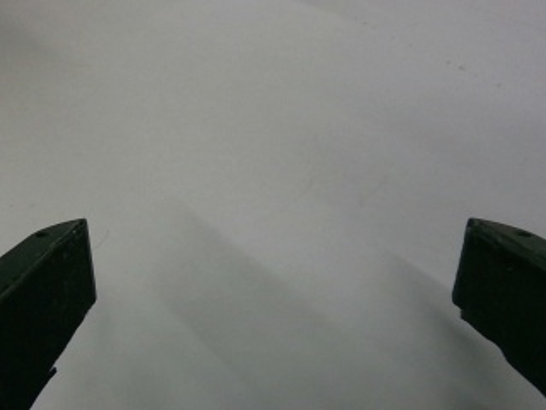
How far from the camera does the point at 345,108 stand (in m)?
0.149

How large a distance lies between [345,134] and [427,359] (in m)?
0.080

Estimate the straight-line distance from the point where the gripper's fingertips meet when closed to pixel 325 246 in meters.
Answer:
0.021

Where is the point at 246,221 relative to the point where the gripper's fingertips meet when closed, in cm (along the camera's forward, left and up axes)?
(1.5, 0.7, 0.1)

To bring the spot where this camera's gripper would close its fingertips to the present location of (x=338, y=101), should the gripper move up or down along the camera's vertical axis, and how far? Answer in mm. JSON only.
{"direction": "up", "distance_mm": 47}

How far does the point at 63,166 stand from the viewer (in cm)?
14.3

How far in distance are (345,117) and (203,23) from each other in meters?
0.090

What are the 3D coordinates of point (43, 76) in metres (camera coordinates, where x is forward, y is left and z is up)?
(0.170, 0.112, 0.063)

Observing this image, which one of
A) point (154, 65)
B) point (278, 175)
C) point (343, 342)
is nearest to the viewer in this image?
point (343, 342)

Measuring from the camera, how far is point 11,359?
0.186ft

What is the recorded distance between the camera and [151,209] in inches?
5.18

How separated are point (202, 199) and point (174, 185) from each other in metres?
0.013

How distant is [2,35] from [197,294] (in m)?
0.188

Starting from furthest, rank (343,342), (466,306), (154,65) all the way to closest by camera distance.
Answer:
(154,65) → (343,342) → (466,306)

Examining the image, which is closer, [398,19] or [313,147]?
[313,147]

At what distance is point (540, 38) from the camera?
159mm

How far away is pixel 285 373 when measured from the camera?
104mm

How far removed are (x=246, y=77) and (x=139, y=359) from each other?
0.118 m

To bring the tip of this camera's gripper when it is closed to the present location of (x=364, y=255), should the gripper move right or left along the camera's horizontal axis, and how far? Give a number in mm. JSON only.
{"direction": "right", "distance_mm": 30}

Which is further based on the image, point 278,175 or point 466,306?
point 278,175

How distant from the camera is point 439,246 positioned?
12.0cm

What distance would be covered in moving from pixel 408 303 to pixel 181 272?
0.070m

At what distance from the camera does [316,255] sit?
12.0 centimetres

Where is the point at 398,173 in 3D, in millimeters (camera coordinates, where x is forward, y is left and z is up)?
(133, -43, 11)

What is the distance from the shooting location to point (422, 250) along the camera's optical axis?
0.119 metres

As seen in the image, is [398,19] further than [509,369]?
Yes

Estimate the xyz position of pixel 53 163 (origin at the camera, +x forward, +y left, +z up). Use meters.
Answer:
(0.144, 0.090, 0.017)
